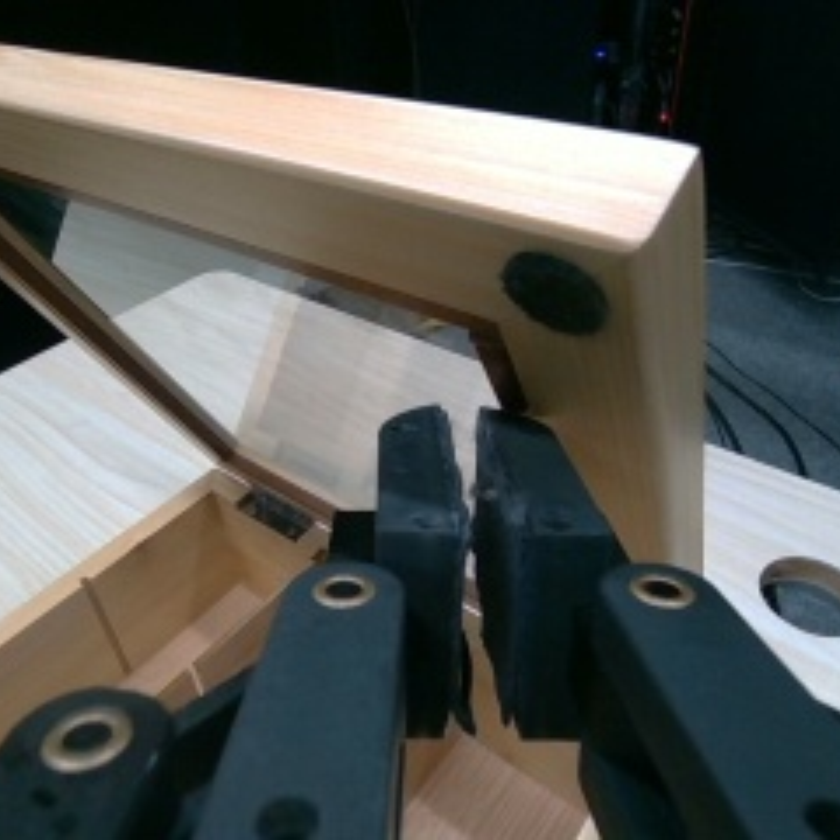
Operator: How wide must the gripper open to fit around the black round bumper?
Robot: 1.1 cm.
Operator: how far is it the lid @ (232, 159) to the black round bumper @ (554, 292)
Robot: 4.2 cm.
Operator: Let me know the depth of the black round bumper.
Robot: 7.8 cm.
